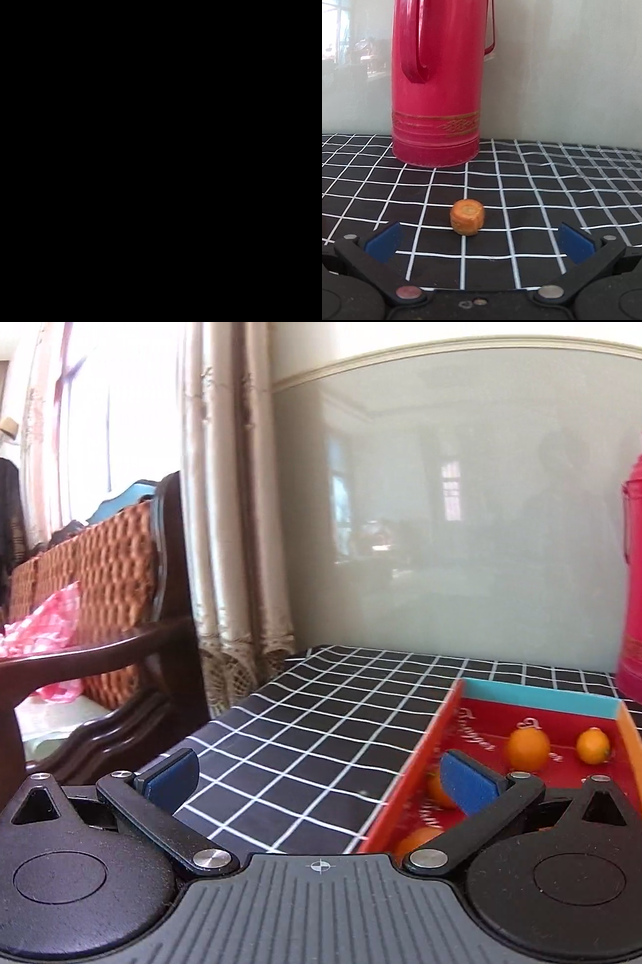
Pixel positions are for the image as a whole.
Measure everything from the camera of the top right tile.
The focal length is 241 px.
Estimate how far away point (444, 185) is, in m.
0.303
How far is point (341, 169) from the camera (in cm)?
31.2
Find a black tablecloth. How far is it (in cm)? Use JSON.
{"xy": [551, 179], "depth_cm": 33.6}
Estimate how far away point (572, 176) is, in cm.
34.9
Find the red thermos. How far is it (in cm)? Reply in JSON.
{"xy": [440, 59], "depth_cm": 27.8}
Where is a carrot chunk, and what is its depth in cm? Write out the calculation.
Location: (467, 212)
Opposite edges: (465, 235), (468, 198)
Span in pixels = √((468 − 465)² + (235 − 198)²) = 37 px
Real span ≈ 3.7 cm
Depth = focal length × real span ÷ span in pixels = 241 × 3.7 ÷ 37 = 24.1 cm
